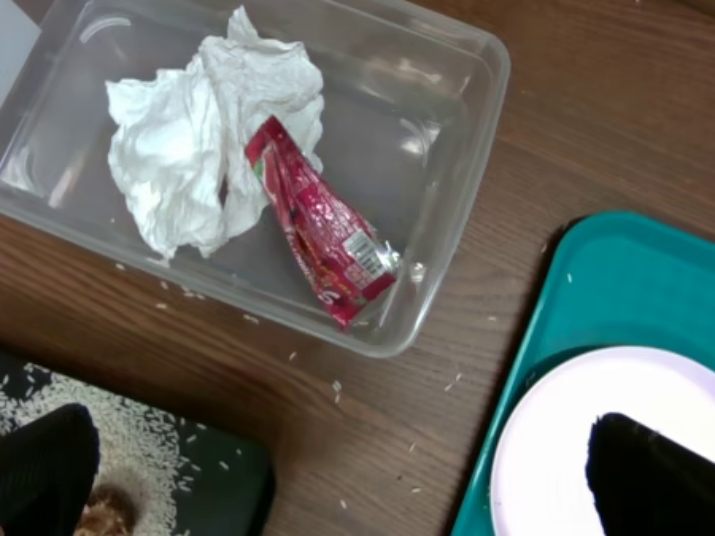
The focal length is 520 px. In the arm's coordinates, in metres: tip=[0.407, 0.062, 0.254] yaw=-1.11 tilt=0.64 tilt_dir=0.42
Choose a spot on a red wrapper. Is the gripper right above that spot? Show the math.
Red wrapper: pixel (348, 264)
Spot straight below the gripper: (333, 372)
Offset right in the image ≈ 0.010 m
Offset up in the image ≈ 0.071 m
Image right, in the arm's axes = (cos(yaw), sin(yaw)) = (cos(-1.11), sin(-1.11)) = (0.445, -0.896)
Image up, in the arm's axes = (-sin(yaw), cos(yaw)) = (0.896, 0.445)
Move = offset right × image right + offset up × image up = 0.010 × (0.445, -0.896) + 0.071 × (0.896, 0.445) = (0.068, 0.023) m
Target = tip + move = (0.407, 0.062) + (0.068, 0.023) = (0.475, 0.085) m
Length of the move = √(0.068² + 0.023²) = 0.072 m
Lined up (within 0.02 m)? 0.072 ≥ 0.02, so no
